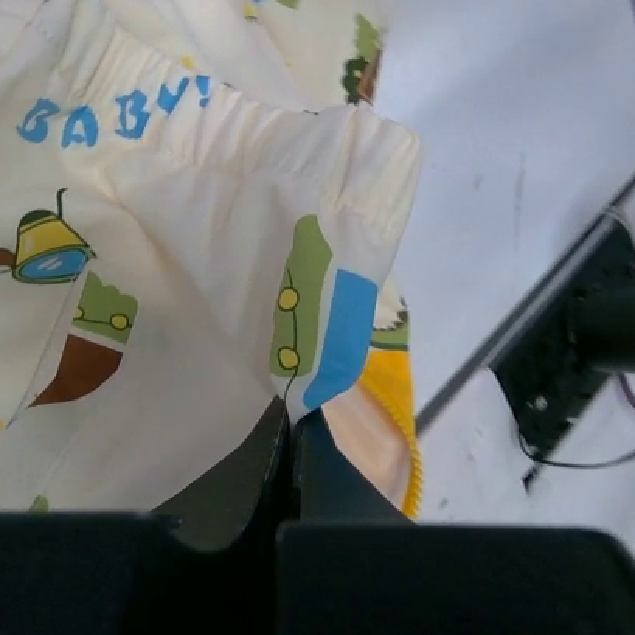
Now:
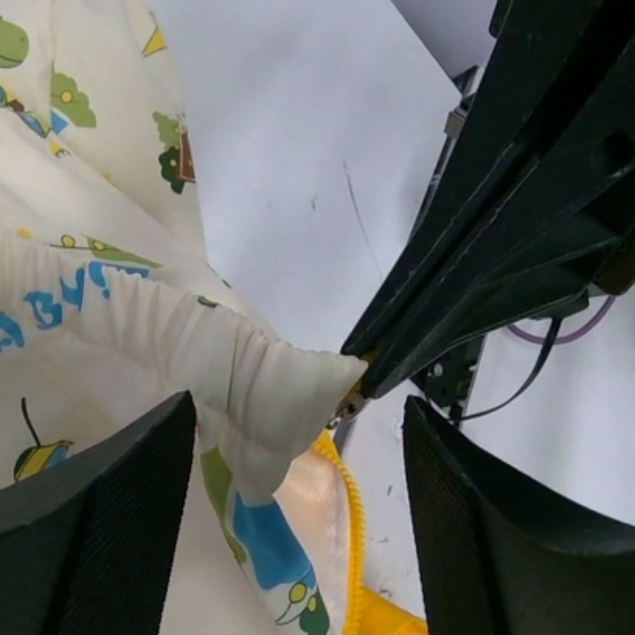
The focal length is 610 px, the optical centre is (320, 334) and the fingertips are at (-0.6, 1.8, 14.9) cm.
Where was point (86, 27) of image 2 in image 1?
out of view
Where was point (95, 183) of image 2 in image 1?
[274, 62]
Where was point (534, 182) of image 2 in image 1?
out of view
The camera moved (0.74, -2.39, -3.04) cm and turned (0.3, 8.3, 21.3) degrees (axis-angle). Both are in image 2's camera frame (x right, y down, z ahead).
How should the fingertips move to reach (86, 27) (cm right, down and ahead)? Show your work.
Match in image 1: out of view, so can't triangulate
Depth by eye ≈ 29.8 cm
Right of the camera ≈ -11.6 cm
Down from the camera ≈ -15.2 cm
From the fingertips = (right, down, depth) − fingertips = (-11.6, -15.2, 29.8) − (-0.6, 1.8, 14.9) = (-11.0, -17.0, 14.9) cm
Is that point where the fingertips would close? no
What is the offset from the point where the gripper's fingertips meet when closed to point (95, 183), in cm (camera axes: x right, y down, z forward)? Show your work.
Match in image 1: (274, 62)
Lens distortion: small
With the camera's turn undone = (274, 62) rotated by (-0.3, -8.3, -21.3) degrees = (86, 110)
Parallax in y = 110 − 183 = -73 px
Pixels from centre = 110 − 334 = -224 px
Depth = (focal length × move down − pixels from centre × move ahead) ÷ parallax = (610 × (-2.39) − (-224) × (-3.04)) ÷ (-73) = (-1457.9 − 680.96) ÷ (-73) = -2138.86 ÷ (-73) = 29.3 cm
Right of the camera = (x − centre x) × depth ÷ focal length = (95 − 320) × 29.3 ÷ 610 = -10.8 cm
Down from the camera = (y − centre y) × depth ÷ focal length = (183 − 334) × 29.3 ÷ 610 = -7.3 cm
From the fingertips = (right, down, depth) − fingertips = (-10.8, -7.3, 29.3) − (-0.6, 1.8, 14.9) = (-10.2, -9.1, 14.4) cm
Is that point where the fingertips would close? no
